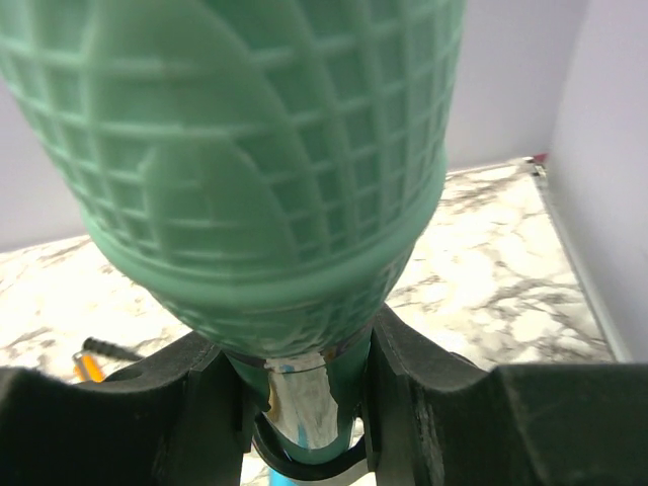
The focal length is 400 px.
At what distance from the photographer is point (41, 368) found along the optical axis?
0.62 metres

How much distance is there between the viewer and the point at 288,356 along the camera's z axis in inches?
3.10

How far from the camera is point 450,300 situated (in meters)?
0.53

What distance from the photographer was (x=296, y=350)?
0.08 m

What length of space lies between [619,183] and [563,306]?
0.16 meters

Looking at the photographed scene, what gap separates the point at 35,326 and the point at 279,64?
32.40 inches

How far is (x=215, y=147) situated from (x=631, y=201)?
20.71 inches

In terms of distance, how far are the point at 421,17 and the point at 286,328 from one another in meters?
0.05

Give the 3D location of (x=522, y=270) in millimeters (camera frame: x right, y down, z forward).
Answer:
(263, 34, 530)

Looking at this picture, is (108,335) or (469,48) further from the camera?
(108,335)

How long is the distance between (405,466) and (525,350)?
0.47 metres

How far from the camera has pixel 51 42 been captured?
0.127 feet

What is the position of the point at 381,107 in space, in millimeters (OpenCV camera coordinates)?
(6, -16, 46)

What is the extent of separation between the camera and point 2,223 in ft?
2.49

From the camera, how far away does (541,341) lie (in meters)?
0.47

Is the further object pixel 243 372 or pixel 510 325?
pixel 510 325

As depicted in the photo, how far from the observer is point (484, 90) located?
1.798ft

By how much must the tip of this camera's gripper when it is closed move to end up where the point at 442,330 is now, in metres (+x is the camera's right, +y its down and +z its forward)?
(0.155, 0.090, 0.360)

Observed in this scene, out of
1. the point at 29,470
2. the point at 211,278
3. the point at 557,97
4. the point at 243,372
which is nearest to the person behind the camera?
the point at 29,470

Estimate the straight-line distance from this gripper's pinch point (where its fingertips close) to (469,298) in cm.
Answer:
42.7

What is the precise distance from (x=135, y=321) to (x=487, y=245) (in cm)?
55.3

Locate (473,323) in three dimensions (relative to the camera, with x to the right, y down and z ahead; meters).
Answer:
(0.187, 0.100, 0.505)

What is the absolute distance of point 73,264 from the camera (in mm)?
745

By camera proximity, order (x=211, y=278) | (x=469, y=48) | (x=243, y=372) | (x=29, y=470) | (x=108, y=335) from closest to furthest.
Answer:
(x=29, y=470) → (x=211, y=278) → (x=243, y=372) → (x=469, y=48) → (x=108, y=335)

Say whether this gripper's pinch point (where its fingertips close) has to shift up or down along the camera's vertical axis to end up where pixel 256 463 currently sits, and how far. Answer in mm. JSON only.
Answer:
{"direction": "down", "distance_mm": 238}

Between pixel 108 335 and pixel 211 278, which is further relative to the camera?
pixel 108 335

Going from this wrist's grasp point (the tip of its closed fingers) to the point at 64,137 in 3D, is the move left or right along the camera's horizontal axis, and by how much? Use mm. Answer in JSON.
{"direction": "left", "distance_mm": 24}
